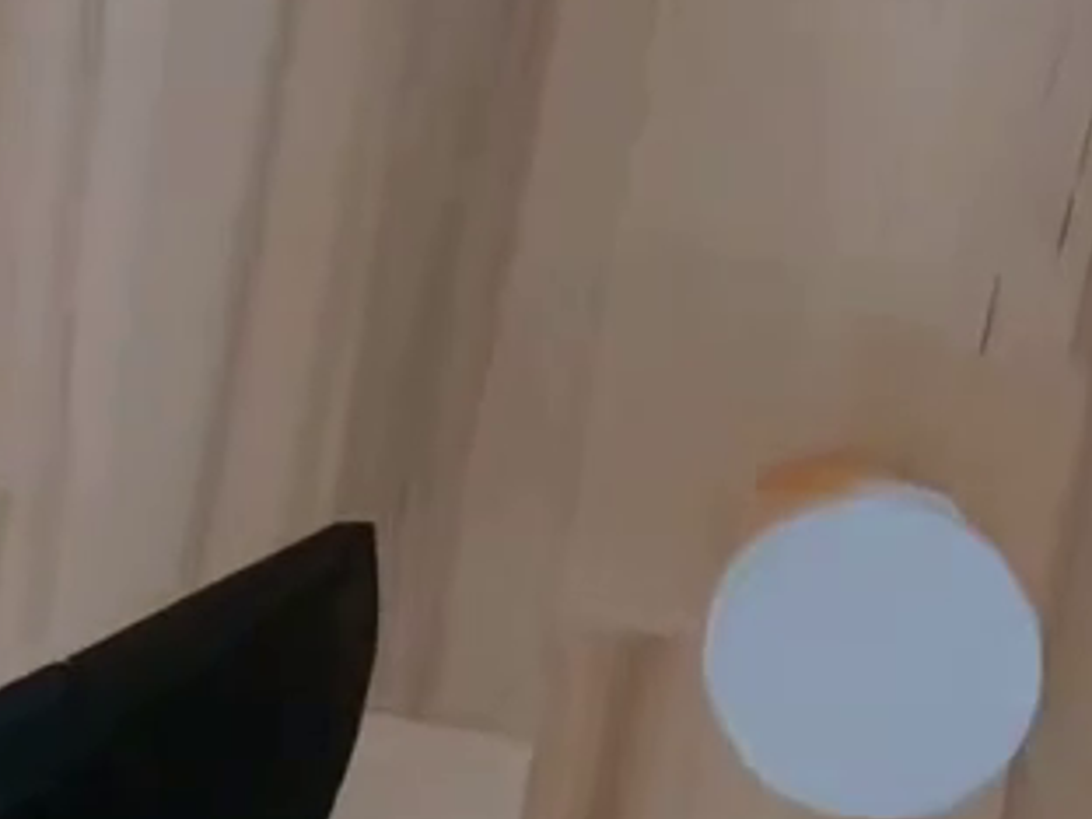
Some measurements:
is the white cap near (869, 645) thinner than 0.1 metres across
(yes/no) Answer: Yes
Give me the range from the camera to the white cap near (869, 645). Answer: 150 millimetres
